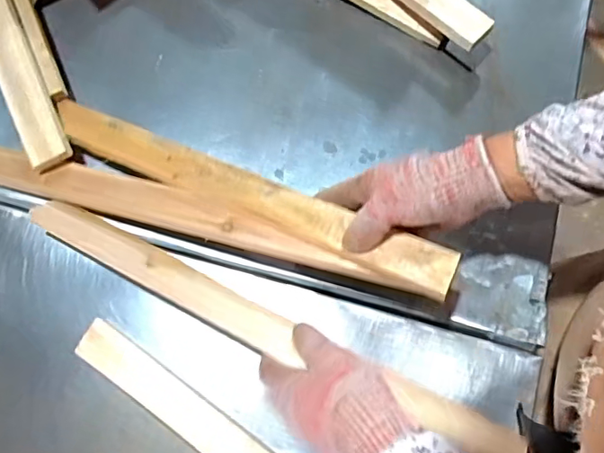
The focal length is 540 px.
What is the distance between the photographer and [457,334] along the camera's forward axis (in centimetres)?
52.7

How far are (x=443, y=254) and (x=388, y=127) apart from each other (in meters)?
0.192

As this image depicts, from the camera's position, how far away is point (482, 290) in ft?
1.755

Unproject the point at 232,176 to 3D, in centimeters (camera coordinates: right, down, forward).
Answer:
(-6.6, -4.7, 50.9)

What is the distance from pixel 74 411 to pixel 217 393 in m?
0.142

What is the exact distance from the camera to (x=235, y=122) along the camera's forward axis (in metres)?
0.605

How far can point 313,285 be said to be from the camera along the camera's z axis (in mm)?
544

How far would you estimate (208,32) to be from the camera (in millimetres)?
632

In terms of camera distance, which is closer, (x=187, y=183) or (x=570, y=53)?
(x=187, y=183)

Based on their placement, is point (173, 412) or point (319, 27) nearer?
point (173, 412)

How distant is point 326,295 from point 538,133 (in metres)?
0.248

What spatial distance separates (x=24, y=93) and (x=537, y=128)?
0.479 m

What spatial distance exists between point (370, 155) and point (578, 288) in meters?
0.281

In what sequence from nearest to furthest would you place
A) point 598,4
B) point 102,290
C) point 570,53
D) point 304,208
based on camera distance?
point 304,208 < point 102,290 < point 570,53 < point 598,4

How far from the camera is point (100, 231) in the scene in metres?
0.530

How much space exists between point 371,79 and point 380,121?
0.185ft

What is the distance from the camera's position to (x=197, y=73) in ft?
2.030

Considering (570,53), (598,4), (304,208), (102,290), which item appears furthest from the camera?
(598,4)

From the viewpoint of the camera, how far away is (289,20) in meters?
0.639

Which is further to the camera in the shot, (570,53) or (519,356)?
(570,53)

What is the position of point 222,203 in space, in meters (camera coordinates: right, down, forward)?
(-0.075, -0.022, 0.506)

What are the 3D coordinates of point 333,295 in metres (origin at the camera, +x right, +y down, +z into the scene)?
(0.031, 0.069, 0.541)

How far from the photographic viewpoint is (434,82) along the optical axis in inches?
23.99
